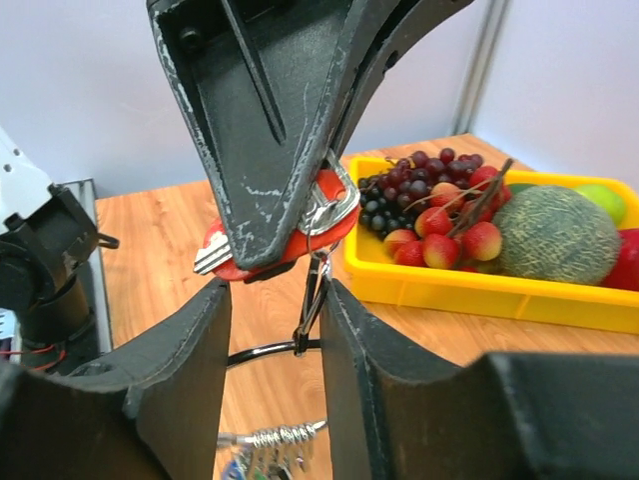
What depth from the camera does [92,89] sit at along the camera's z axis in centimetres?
56.9

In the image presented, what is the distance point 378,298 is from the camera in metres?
0.479

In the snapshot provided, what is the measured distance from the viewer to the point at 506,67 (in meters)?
0.810

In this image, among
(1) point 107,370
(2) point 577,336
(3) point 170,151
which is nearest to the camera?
(1) point 107,370

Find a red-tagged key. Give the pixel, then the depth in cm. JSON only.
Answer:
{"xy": [230, 268], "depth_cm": 12.1}

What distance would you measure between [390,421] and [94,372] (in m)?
0.048

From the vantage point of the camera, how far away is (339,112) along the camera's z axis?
0.120m

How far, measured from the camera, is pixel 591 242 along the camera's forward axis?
43.9 cm

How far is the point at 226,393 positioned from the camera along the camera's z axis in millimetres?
380

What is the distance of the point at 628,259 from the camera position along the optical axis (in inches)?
18.49

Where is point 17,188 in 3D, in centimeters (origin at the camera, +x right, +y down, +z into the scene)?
(-23.1, -3.9, 30.3)

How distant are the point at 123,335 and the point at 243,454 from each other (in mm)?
177

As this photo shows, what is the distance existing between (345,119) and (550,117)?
754 mm

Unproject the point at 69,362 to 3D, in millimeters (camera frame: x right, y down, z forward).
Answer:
(-233, 114, 376)

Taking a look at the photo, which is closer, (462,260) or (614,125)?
(462,260)

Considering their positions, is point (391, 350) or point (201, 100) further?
point (201, 100)

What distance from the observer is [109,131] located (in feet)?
2.008

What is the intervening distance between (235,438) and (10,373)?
0.342m
